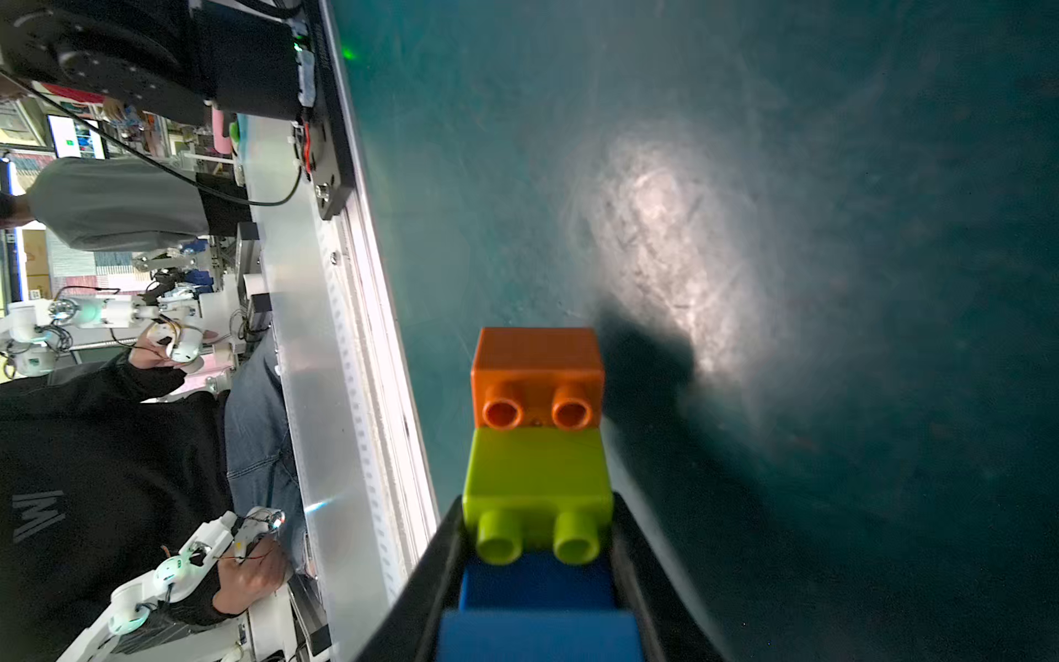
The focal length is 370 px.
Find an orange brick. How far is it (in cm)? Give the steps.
Pixel: (538, 368)
Edge pixels: (471, 378), (603, 379)
Span in pixels = sqrt((603 - 471)^2 + (379 - 378)^2) = 132 px
Real span ≈ 3.1 cm
Distance from the camera = focal length * real span / span in pixels = 370 * 3.1 / 132 = 8.7 cm
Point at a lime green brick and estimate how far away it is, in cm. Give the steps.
Pixel: (538, 497)
Edge pixels: (463, 496), (612, 496)
Span in pixels = 612 - 463 = 149 px
Real span ≈ 3.1 cm
Distance from the camera = focal length * real span / span in pixels = 370 * 3.1 / 149 = 7.7 cm
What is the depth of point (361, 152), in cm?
24.1
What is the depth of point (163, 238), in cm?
147.3
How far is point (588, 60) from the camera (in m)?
0.11
